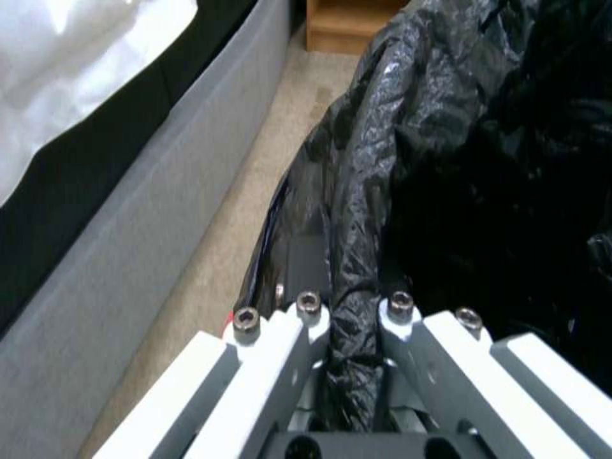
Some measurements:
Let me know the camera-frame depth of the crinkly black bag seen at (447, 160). 6.1 inches
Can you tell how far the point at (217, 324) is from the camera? 20.0 inches
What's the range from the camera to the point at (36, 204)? 11.9 inches
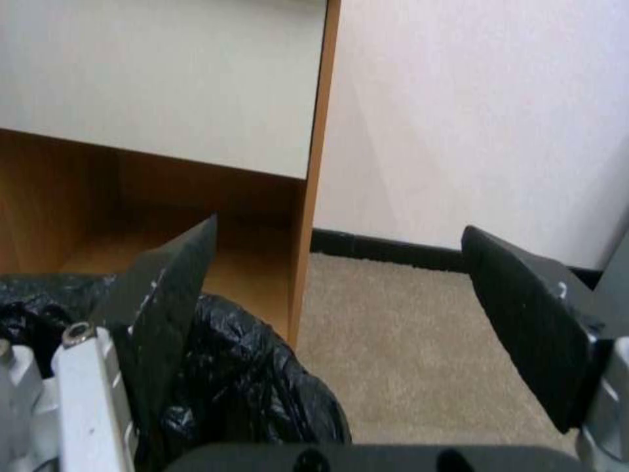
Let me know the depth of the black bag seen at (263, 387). 7.9 inches
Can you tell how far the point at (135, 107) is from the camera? 12.6 inches
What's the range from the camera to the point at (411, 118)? 26.9 inches
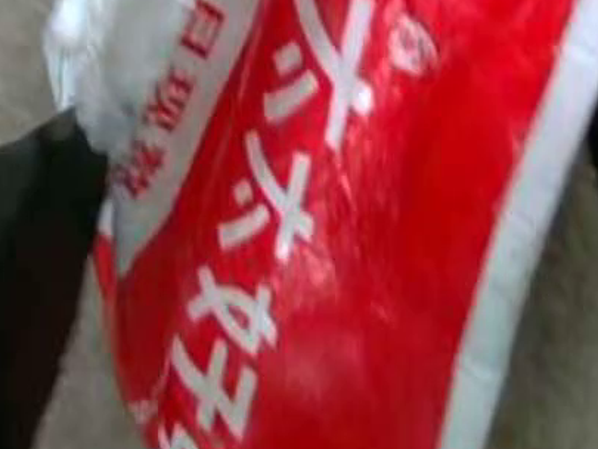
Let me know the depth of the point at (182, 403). 5.1 inches
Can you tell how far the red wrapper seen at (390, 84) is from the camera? 4.6 inches
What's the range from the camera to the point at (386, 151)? 4.6 inches
